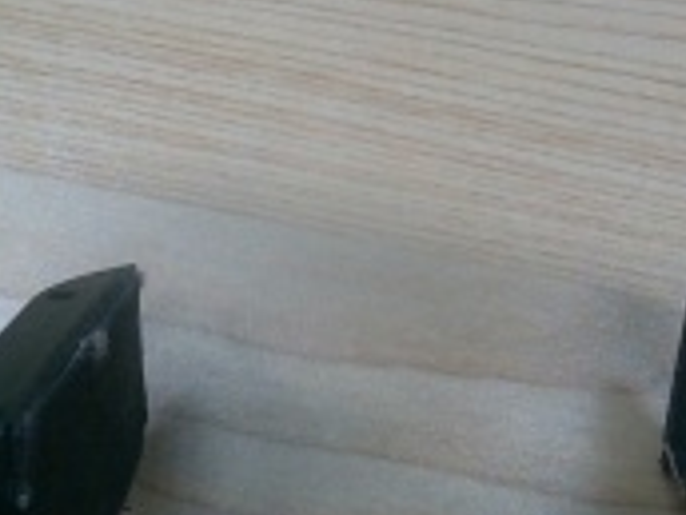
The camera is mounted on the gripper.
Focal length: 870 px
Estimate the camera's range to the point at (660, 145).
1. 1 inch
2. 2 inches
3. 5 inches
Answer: 3
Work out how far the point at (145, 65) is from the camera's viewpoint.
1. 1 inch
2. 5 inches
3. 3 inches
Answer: 2
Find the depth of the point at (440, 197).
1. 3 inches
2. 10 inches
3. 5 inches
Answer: 3
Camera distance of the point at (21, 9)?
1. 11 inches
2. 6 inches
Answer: 2
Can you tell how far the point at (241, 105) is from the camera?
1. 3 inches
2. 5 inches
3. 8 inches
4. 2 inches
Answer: 2
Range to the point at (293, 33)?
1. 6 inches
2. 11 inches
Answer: 1
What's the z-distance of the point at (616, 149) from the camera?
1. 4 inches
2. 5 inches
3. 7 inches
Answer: 2
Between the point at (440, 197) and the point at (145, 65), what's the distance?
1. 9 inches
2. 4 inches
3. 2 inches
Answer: 3
